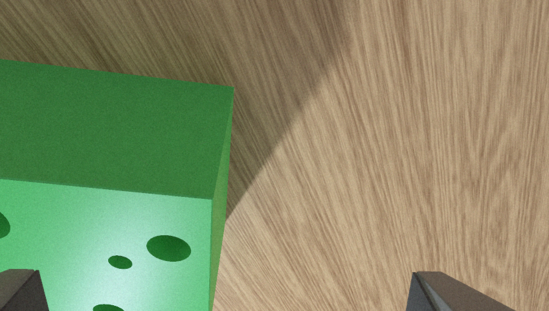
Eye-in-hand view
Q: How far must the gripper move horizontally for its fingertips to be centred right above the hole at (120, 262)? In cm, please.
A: 5.6
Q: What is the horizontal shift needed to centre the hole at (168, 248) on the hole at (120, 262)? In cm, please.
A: 2.2
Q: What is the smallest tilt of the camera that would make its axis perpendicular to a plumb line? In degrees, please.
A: 50
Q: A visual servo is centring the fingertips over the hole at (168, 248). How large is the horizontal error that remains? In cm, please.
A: 3.6
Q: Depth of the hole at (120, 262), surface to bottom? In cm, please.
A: 0.5
